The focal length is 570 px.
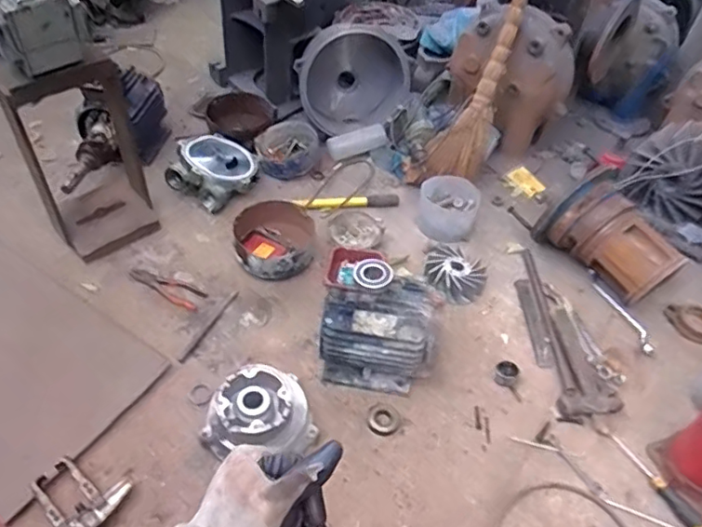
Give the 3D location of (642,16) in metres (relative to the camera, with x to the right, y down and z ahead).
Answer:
(0.835, -0.710, 1.690)

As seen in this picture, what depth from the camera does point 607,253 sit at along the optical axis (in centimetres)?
131.3

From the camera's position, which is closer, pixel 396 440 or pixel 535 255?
pixel 396 440

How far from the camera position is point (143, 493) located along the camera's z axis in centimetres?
99.5

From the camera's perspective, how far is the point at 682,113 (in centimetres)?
167.4

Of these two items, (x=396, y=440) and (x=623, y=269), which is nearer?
(x=396, y=440)

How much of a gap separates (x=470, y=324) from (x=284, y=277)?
43.4cm

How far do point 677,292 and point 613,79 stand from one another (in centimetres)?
75.8

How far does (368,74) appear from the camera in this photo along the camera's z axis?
5.767ft

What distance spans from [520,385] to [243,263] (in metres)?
0.661

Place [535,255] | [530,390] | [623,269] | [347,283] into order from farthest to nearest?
[535,255] > [623,269] > [530,390] > [347,283]

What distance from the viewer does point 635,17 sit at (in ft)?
5.447

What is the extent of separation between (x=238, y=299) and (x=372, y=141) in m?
0.653

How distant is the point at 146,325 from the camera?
1.246 metres

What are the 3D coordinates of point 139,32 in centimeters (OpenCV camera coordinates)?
(-77.0, -83.8, 203.3)

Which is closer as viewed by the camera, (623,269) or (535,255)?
(623,269)

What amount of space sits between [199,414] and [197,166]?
0.664m

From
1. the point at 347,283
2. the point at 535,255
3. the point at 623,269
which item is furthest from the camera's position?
the point at 535,255

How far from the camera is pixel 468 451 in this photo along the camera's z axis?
3.588 feet

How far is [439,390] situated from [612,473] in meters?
0.343

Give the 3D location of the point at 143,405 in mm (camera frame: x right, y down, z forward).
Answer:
(-409, 280, 1105)

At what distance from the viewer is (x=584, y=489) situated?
1061 millimetres

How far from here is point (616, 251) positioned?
1.305m
